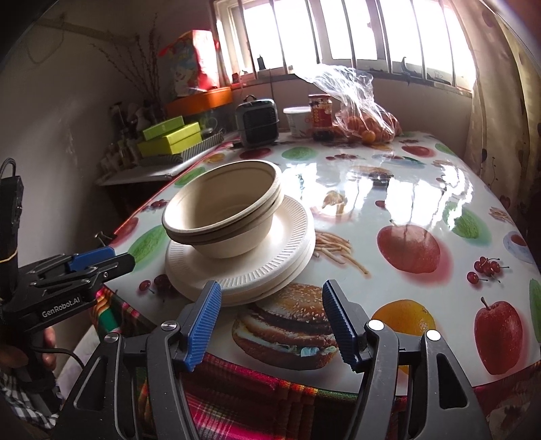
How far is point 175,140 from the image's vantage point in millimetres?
606

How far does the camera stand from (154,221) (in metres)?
0.342

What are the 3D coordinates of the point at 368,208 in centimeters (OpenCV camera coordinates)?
(13.7, -3.0, 26.7)

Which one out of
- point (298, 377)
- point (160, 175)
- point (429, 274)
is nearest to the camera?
point (298, 377)

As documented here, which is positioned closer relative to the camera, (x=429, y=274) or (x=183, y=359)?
(x=183, y=359)

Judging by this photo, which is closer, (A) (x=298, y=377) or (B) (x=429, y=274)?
(A) (x=298, y=377)

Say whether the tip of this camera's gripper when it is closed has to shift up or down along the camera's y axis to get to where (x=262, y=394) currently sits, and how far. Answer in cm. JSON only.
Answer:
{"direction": "down", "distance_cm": 9.0}

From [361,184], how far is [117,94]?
1.323m

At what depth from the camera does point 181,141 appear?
626 mm

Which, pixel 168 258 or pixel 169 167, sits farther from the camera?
pixel 169 167

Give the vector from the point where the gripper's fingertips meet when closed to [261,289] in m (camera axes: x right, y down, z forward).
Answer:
(-0.008, 0.014, 0.042)

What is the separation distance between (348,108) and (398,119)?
28.6 cm

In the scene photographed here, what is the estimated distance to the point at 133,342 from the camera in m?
0.065

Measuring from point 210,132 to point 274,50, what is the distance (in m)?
0.459

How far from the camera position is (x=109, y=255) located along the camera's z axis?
0.596 ft

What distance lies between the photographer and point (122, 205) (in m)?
0.970

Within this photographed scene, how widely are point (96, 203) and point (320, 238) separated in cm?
121.7

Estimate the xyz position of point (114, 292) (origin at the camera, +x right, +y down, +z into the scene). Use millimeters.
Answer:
(-214, 87, 218)

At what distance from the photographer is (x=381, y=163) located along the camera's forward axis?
37.7cm

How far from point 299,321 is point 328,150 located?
42.3cm

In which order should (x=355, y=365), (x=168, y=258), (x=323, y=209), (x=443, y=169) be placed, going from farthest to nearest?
(x=443, y=169) → (x=323, y=209) → (x=168, y=258) → (x=355, y=365)

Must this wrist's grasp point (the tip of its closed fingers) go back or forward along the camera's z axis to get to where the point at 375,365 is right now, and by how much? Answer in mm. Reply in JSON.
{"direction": "back", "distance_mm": 77}

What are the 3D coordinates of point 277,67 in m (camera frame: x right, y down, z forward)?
(0.030, -0.675, 0.675)

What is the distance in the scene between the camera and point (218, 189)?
0.255 meters

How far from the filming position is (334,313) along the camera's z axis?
93 mm

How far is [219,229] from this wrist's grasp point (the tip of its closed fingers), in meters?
0.062

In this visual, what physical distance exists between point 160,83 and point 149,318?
3.685 feet
